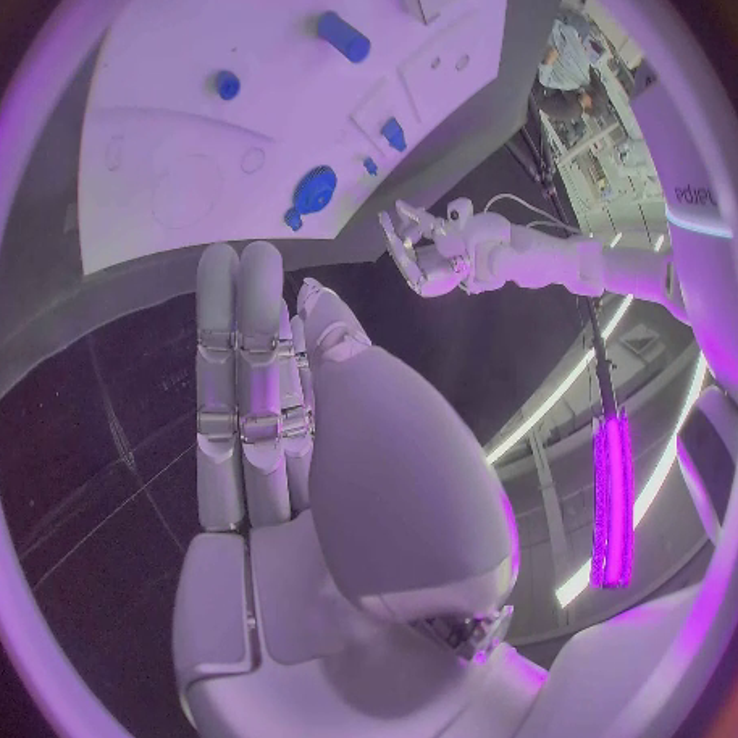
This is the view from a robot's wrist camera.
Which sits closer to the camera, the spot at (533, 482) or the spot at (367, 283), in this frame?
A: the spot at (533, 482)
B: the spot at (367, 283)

B

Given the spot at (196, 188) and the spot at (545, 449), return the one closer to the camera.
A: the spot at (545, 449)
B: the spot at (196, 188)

B

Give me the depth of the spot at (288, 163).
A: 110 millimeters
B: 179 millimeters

B

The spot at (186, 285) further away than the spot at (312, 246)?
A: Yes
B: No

B

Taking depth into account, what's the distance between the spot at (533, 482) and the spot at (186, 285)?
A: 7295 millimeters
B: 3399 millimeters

B

